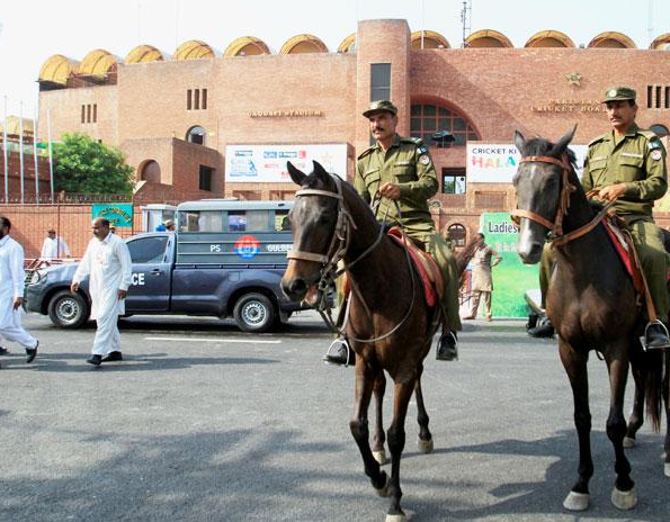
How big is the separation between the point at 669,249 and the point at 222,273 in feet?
30.5

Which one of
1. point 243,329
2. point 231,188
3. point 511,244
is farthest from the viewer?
point 231,188

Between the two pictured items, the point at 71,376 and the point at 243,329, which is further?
the point at 243,329

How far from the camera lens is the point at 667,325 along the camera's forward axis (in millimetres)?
4663

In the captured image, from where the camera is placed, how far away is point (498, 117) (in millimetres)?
50861

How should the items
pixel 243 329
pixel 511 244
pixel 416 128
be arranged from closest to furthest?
pixel 243 329 < pixel 511 244 < pixel 416 128

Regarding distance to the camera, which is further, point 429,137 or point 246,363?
point 429,137

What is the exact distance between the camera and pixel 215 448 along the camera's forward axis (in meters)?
5.24

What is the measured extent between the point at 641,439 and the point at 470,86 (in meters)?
48.2

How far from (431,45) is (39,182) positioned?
3756 cm

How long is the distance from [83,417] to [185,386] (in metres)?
1.53

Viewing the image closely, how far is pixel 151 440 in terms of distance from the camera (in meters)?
5.46

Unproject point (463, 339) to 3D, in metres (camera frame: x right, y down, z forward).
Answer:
(2.30, 1.40, 11.90)

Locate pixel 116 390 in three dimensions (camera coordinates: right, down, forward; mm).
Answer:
(-2399, 1427, 7362)

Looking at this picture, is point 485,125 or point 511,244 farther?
point 485,125

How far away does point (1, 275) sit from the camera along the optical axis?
8.90m

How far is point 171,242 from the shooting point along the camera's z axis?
43.3 ft

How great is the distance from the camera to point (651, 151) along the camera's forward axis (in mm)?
4651

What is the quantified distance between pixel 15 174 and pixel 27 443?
46296mm

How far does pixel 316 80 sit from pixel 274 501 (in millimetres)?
51859

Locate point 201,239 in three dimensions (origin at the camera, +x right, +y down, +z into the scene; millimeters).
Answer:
(-2640, -434, 13136)

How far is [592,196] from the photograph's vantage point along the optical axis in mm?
4810

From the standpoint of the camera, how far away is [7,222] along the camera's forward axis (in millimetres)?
9058
